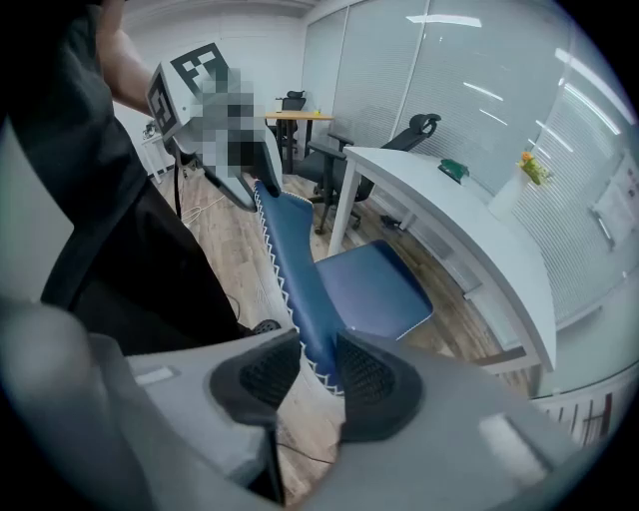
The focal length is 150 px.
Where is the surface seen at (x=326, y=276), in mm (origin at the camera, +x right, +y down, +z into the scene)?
(16, 79, 553)

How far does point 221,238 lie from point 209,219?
322 millimetres

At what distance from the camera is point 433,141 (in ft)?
2.87

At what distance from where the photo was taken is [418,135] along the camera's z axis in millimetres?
638

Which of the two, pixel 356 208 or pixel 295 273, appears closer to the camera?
pixel 295 273

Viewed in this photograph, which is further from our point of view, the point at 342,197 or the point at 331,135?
the point at 331,135

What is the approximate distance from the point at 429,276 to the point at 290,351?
141.4 centimetres

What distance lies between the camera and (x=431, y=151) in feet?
3.06

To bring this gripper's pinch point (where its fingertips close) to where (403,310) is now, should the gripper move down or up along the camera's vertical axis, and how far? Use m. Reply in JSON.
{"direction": "down", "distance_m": 0.149}

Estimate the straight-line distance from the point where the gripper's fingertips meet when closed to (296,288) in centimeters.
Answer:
3.3

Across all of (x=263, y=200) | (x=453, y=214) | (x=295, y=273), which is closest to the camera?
(x=295, y=273)

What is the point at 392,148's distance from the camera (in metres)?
0.83

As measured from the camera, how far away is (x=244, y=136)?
14.1 cm

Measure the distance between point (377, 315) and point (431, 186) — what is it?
18.98 inches

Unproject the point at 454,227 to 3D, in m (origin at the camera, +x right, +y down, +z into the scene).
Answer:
(0.336, -0.074, 0.304)

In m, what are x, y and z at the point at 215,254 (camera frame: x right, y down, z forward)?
(-0.820, -0.015, 0.996)

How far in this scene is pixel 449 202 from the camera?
0.37m

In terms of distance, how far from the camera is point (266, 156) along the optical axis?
16.8 cm

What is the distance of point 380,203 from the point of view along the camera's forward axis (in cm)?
162.5

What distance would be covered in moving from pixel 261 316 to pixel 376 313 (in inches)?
26.36

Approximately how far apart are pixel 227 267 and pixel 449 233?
1.20 metres

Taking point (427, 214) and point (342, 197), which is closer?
point (427, 214)

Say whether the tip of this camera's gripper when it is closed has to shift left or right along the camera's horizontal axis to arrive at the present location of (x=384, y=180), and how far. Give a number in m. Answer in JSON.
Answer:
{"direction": "right", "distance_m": 0.217}

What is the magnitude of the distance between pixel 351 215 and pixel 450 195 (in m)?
0.95

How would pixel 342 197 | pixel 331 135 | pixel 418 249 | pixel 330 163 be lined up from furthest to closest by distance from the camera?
pixel 418 249 > pixel 331 135 > pixel 330 163 > pixel 342 197

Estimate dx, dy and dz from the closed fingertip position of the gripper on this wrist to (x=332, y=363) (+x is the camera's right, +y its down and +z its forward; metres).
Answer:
(0.015, 0.028, -0.009)

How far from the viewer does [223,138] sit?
0.399ft
